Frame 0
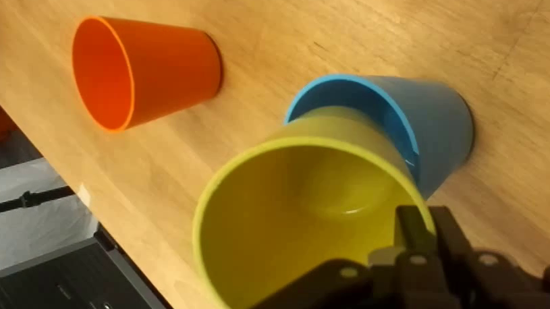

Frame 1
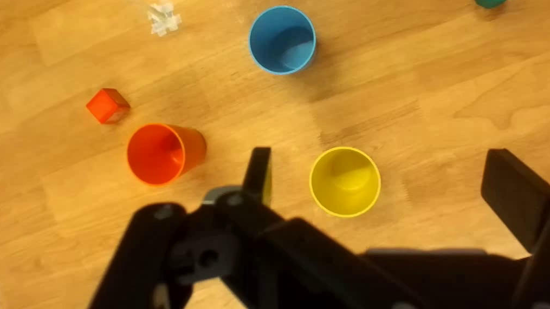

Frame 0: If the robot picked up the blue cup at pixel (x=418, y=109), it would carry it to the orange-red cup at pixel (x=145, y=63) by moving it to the left in the frame.
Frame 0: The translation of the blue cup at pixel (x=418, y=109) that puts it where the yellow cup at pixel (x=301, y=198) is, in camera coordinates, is 5.2 cm to the left, 3.9 cm down and 2.0 cm forward.
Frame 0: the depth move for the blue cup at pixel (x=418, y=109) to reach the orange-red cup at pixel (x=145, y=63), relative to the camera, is farther
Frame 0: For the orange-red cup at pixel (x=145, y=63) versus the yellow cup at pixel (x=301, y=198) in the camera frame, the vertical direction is up.
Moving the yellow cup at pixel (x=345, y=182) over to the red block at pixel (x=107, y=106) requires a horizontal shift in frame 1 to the left.
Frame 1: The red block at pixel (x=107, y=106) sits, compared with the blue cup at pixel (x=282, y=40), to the left in the photo.
